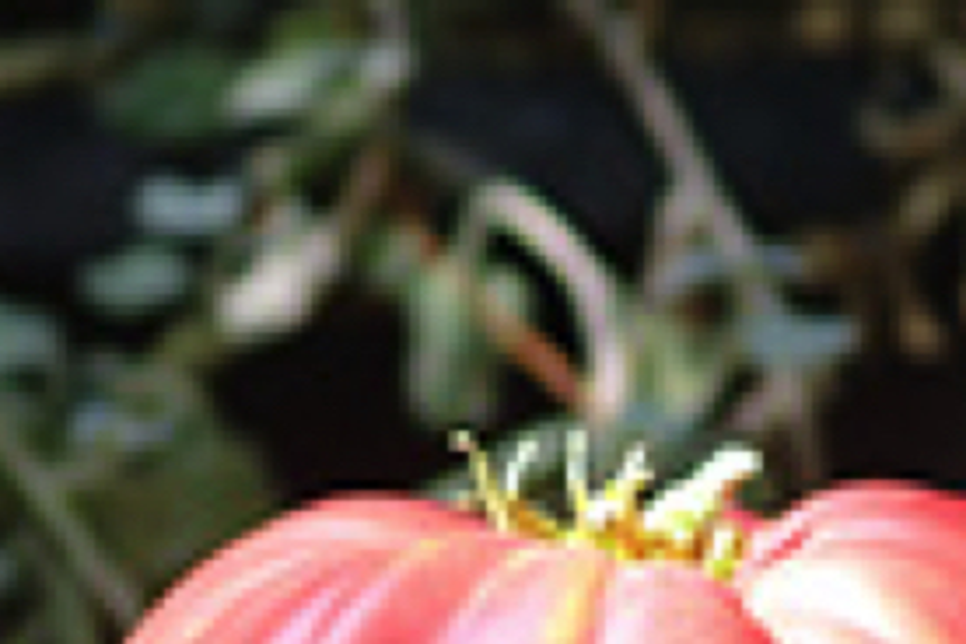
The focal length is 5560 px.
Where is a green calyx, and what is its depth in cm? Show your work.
Position in the image: (624, 505)
Edge pixels: (474, 488), (747, 537)
Size in the image = √((747 - 474)² + (537 - 488)²) = 277 px
Real size ≈ 2.5 cm
Depth = focal length × real size / size in the image = 5560 × 2.5 / 277 = 50.2 cm
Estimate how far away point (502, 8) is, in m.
0.917
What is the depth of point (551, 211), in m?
0.860
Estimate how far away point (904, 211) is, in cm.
86.6
